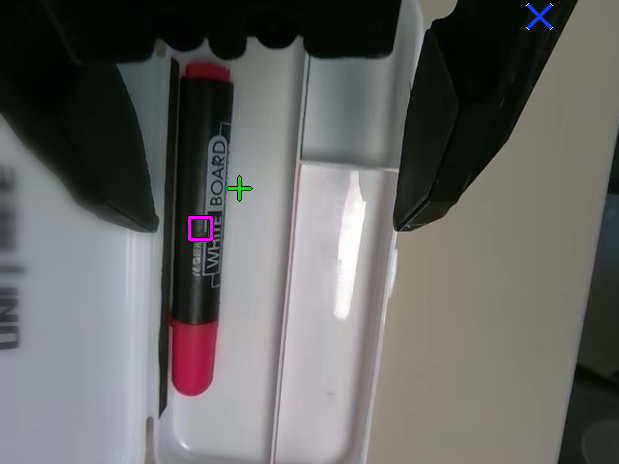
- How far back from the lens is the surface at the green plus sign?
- 158 millimetres
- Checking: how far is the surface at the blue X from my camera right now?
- 63 millimetres
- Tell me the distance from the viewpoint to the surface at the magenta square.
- 150 millimetres
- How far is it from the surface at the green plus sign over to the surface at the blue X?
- 113 millimetres
